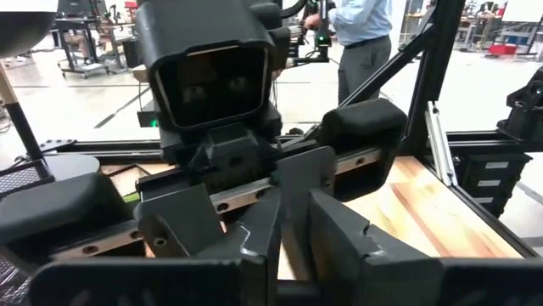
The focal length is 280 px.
point (x=445, y=251) vs point (x=236, y=164) nearer: Point (x=236, y=164)
distance point (x=361, y=147) to point (x=246, y=204): 7 cm
point (x=236, y=164) distance from point (x=384, y=145): 8 cm
distance from camera to point (x=384, y=145): 15 cm
